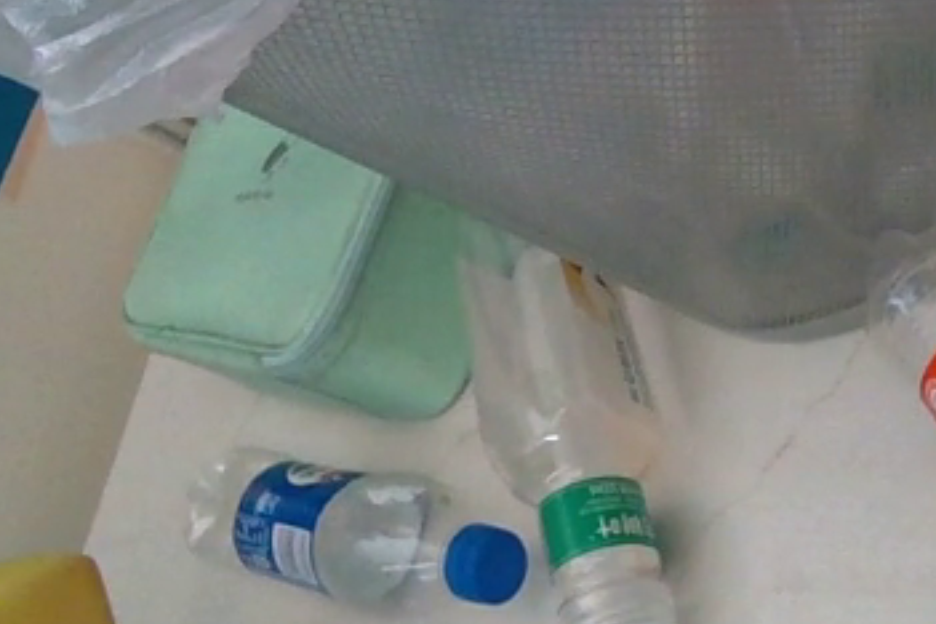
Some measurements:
Operator: If a scanner swept across the photo starting from its right edge, which would it reach first, the white-capped bottle at (574, 436) or the blue-capped bottle at (353, 537)?
Robot: the white-capped bottle
Operator: If you edit the photo so the blue-capped bottle at (353, 537) and the white-capped bottle at (574, 436) trade places, would the blue-capped bottle at (353, 537) then be on the right or left of the white-capped bottle at (574, 436)?
Robot: right
